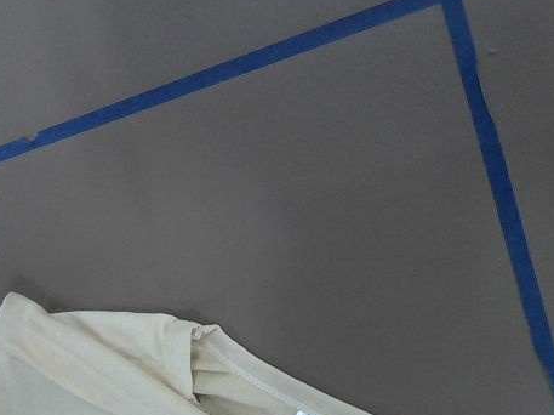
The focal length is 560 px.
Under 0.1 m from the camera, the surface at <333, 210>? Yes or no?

no

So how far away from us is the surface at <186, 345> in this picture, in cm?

Its depth is about 33.4 cm.

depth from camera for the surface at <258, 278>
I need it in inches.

It's 12.9 in away.

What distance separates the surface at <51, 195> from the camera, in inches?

Its depth is about 13.8 in.

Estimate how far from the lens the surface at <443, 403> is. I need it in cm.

31.1 cm or so.

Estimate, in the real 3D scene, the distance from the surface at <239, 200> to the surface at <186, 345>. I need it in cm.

Estimated: 9.3 cm.

